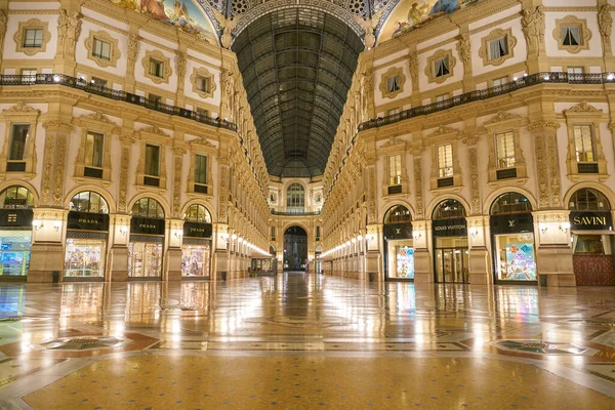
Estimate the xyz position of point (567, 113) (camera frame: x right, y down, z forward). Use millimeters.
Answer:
(16431, -5801, 26047)

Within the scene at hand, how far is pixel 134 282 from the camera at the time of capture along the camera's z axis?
94.3 feet

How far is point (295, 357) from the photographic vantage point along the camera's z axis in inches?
180

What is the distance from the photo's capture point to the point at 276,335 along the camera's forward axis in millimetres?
5992

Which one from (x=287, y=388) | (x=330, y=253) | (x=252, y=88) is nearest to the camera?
(x=287, y=388)

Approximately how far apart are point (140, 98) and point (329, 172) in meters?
40.7

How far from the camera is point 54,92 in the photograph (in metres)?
27.4

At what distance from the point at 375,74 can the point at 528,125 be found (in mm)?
13338

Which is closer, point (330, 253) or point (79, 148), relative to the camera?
point (79, 148)

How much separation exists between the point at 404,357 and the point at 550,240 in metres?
25.0

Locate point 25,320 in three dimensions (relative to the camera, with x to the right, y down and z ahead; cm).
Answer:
(-499, 204, 728)

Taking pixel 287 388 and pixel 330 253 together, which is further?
pixel 330 253

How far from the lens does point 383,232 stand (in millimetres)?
32875

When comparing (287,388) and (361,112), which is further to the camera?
(361,112)

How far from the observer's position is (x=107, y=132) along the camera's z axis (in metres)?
29.8

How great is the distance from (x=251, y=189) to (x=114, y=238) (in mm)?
26067

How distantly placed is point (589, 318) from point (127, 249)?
93.3 feet

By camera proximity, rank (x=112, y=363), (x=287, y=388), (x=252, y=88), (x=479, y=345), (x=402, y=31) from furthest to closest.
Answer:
(x=252, y=88) > (x=402, y=31) > (x=479, y=345) > (x=112, y=363) > (x=287, y=388)

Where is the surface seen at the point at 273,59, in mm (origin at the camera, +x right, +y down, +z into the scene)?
(-4241, -17914, 50875)

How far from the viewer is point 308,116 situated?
236 feet

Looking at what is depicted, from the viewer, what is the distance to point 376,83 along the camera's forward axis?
3503 cm

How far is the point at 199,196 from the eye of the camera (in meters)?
33.4

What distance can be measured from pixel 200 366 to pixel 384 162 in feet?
101
